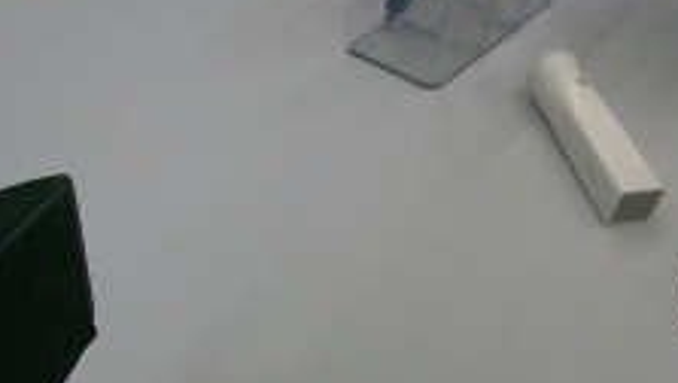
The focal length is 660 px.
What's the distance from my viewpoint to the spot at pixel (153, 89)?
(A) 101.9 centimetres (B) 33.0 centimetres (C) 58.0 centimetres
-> B
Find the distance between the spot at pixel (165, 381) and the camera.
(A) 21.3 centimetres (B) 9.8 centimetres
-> A
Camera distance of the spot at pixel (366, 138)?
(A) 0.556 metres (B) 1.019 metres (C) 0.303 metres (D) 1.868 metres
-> C
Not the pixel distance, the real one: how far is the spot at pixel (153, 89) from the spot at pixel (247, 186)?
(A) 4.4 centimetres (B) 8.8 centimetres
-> B
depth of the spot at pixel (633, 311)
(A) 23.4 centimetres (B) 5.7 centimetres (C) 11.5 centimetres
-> A
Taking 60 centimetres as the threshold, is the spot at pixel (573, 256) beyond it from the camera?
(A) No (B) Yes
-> A
